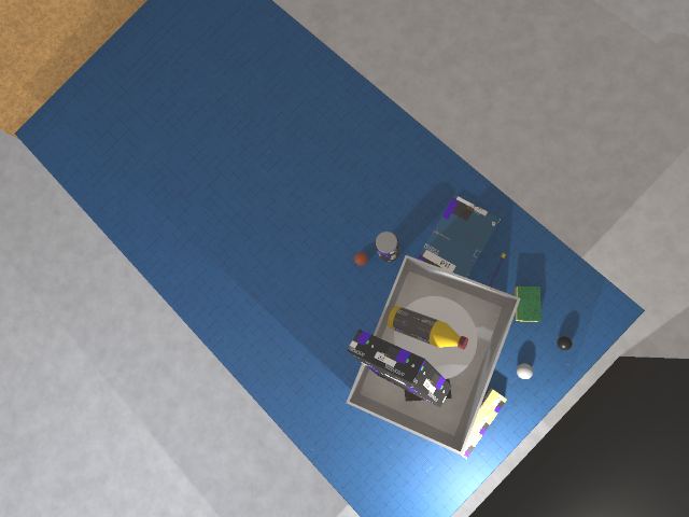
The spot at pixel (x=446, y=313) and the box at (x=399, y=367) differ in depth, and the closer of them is the box at (x=399, y=367).
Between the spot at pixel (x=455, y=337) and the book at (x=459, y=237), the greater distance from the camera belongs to the book at (x=459, y=237).
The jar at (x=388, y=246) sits 1.38 metres from the camera.
